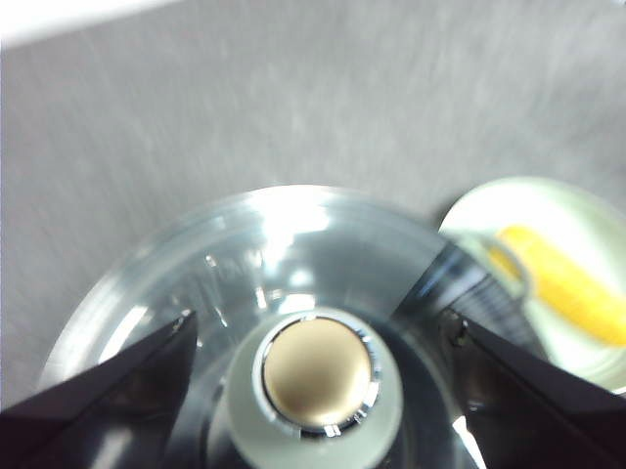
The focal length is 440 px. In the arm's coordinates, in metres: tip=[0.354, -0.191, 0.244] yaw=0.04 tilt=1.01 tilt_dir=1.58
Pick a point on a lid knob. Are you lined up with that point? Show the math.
Lid knob: pixel (318, 373)
Where the gripper would land if lowered straight down: (316, 364)
Error right in the image ≈ 0.001 m
Error up in the image ≈ -0.003 m
Image right, in the arm's axes = (cos(yaw), sin(yaw)) = (cos(0.04), sin(0.04)) = (0.999, 0.040)
Image up, in the arm's axes = (-sin(yaw), cos(yaw)) = (-0.040, 0.999)
Move = error right × image right + error up × image up = 0.001 × (0.999, 0.040) + (-0.003) × (-0.040, 0.999) = (0.001, -0.003) m
New position = tip + move = (0.354, -0.191) + (0.001, -0.003) = (0.355, -0.194) m
Distance to move = √(0.001² + (-0.003)²) = 0.003 m
Lined up (within 0.02 m)? 0.003 < 0.02, so yes
